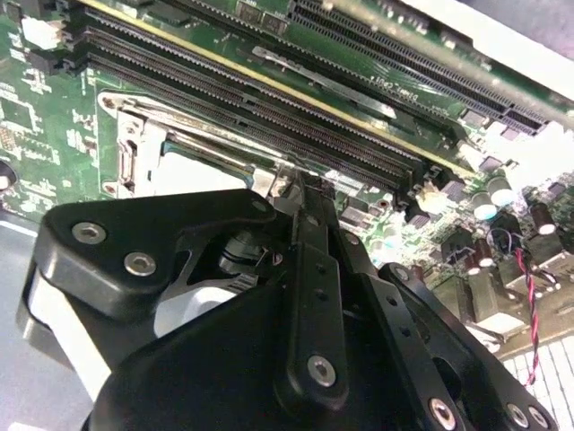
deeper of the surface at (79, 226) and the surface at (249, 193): The surface at (249, 193).
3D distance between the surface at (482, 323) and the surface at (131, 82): 19 cm.
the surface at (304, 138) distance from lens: 14 cm.
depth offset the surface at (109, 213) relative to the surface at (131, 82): -6 cm.
